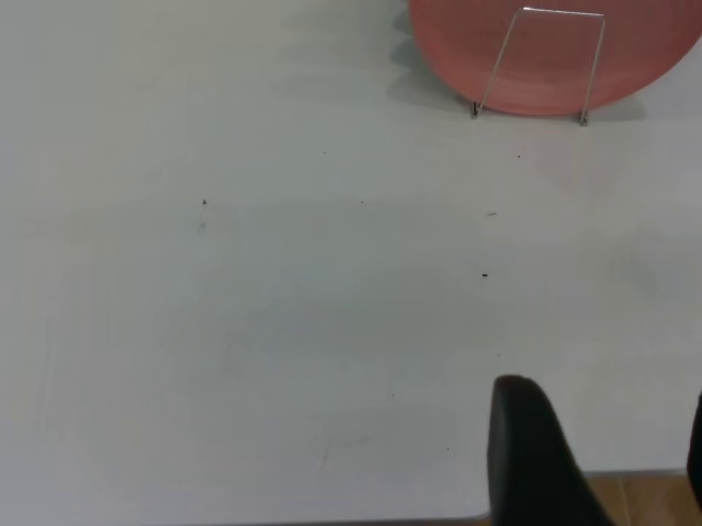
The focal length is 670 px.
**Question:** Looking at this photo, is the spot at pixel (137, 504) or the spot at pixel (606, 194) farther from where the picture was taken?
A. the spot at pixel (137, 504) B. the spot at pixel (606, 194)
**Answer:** B

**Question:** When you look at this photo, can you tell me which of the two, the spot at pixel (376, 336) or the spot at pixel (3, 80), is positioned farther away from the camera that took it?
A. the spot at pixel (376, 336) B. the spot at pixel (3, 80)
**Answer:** B

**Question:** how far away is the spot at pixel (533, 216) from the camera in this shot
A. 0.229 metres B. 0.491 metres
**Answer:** B

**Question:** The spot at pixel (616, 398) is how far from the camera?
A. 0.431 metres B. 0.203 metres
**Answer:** A

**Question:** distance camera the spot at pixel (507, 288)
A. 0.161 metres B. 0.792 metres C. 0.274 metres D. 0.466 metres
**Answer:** D

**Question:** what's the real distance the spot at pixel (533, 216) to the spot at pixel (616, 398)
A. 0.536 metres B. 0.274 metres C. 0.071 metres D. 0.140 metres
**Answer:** D

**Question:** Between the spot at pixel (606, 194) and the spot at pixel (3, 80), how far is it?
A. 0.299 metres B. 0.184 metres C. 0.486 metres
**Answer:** C

